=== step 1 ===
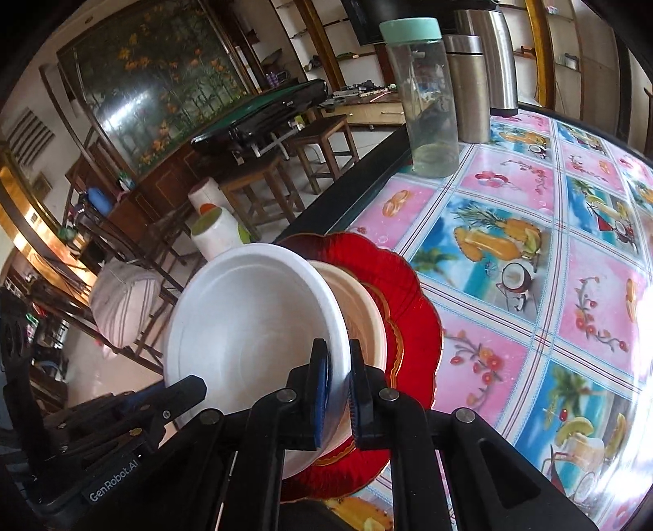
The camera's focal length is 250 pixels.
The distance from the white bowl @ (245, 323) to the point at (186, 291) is 46 mm.
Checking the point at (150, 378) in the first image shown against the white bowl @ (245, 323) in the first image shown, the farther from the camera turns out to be the point at (150, 378) in the first image shown.
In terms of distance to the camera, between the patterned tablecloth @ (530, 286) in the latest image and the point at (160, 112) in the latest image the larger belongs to the point at (160, 112) in the latest image.
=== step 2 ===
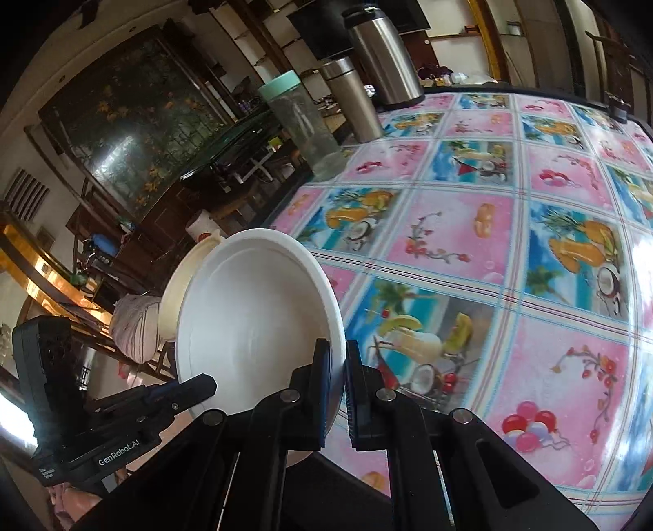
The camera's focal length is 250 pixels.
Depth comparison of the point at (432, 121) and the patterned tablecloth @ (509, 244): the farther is the point at (432, 121).
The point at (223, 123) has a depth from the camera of 2719 mm.
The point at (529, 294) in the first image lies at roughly 167 mm from the camera.
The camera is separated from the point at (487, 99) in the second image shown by 389 mm.
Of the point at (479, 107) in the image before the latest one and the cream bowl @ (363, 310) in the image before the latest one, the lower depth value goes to the cream bowl @ (363, 310) in the image before the latest one.
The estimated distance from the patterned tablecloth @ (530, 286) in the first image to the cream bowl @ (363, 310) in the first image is 156 mm.
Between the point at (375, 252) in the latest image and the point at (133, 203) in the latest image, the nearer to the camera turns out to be the point at (375, 252) in the latest image.
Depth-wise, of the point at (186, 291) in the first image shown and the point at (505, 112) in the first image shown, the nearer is the point at (186, 291) in the first image shown.
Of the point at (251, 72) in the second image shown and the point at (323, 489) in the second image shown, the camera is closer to the point at (323, 489) in the second image shown.
